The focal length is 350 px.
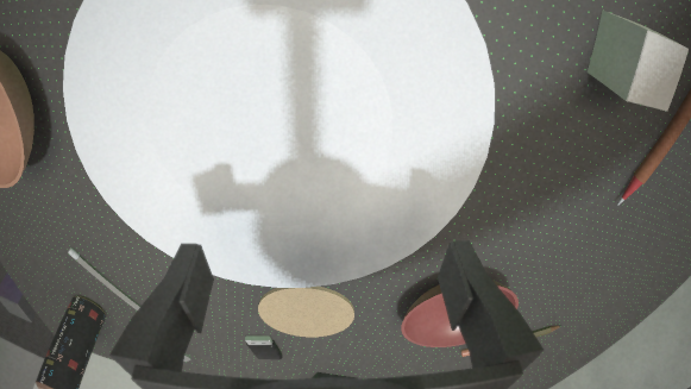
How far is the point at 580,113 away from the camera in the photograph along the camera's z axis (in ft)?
0.635

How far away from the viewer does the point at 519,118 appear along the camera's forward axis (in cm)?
19.8

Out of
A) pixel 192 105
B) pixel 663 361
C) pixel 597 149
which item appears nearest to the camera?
pixel 192 105

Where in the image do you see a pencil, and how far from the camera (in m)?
(102,278), 0.301 m

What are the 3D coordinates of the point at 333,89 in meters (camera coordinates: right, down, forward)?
(-0.006, -0.057, 0.185)

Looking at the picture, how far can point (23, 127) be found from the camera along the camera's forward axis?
0.488 feet

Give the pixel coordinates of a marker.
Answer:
(670, 133)

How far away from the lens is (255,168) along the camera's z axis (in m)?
0.217

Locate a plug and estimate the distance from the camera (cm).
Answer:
(263, 347), 37.0 cm

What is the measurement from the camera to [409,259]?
11.10 inches

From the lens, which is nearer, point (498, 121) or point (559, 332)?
point (498, 121)

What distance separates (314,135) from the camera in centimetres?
20.3

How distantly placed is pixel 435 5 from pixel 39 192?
34.4 centimetres

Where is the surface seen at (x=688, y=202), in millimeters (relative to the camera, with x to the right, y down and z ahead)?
(372, 6, 247)

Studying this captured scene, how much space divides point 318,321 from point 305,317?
0.016 m

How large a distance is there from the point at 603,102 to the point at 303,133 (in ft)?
0.670

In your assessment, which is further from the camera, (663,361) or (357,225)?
(663,361)

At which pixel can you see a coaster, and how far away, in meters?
(306, 311), 0.324 meters

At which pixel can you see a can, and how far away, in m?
[70,350], 0.281 m

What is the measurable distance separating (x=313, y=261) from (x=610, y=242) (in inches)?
11.56

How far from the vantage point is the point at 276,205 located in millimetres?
237

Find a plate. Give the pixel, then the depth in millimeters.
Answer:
(281, 121), 197 millimeters

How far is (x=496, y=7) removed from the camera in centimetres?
15.6
